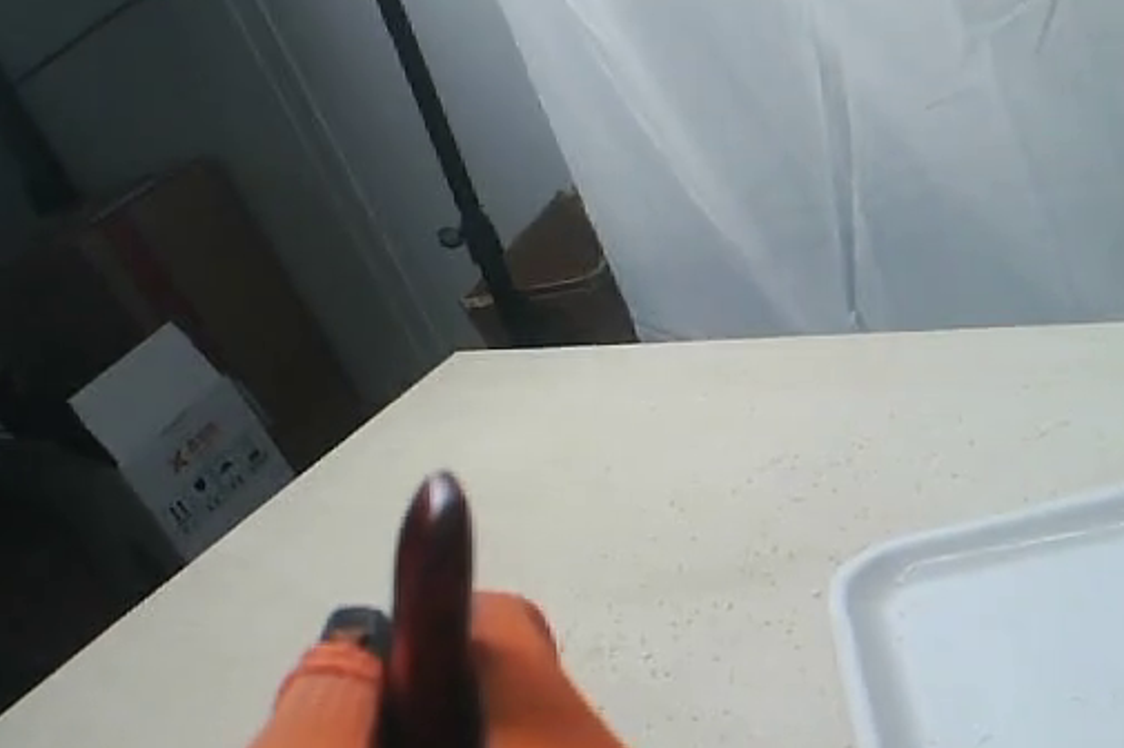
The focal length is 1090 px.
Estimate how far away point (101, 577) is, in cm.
168.7
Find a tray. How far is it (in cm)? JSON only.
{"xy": [980, 633], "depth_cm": 37.5}
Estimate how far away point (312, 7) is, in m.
1.467
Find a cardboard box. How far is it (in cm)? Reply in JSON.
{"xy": [188, 444], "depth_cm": 149.6}
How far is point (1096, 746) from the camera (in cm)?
31.7
